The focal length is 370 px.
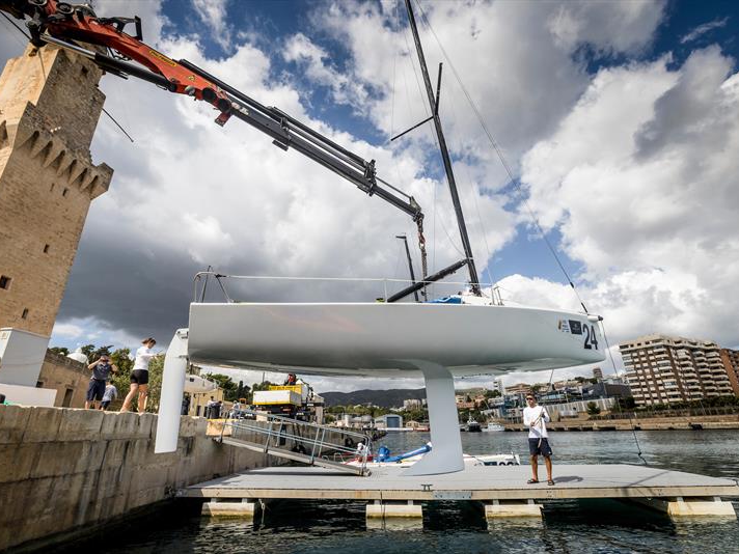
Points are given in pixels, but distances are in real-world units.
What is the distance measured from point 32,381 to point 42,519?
12.4ft

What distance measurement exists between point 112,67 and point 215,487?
356 inches

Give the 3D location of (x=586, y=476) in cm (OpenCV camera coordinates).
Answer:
(386, 356, 679)

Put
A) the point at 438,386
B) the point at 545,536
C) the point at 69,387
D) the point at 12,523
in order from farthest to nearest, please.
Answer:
1. the point at 69,387
2. the point at 438,386
3. the point at 545,536
4. the point at 12,523

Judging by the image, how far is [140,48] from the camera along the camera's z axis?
8.80 metres

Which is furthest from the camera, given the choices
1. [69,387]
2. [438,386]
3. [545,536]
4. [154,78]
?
[69,387]

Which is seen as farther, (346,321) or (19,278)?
(19,278)

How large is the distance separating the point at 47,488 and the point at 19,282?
42.0 ft

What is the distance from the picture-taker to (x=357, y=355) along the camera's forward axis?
622cm

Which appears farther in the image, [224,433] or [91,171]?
[91,171]

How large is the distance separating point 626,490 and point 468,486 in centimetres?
231

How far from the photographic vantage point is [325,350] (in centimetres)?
599

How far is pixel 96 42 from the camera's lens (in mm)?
8774

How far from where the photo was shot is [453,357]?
6.47 meters

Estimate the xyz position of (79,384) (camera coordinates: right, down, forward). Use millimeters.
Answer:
(-13202, 4898, 16396)

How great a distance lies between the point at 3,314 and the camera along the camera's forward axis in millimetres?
12446

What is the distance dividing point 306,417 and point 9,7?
15135mm

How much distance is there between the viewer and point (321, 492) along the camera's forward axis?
19.3ft

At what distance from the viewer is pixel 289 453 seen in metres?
7.80

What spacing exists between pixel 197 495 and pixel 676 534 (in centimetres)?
711

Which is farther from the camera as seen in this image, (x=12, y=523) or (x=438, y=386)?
(x=438, y=386)

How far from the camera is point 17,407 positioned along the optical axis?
4025 mm

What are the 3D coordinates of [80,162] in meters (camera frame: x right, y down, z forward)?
(-12.73, -5.03, 15.88)
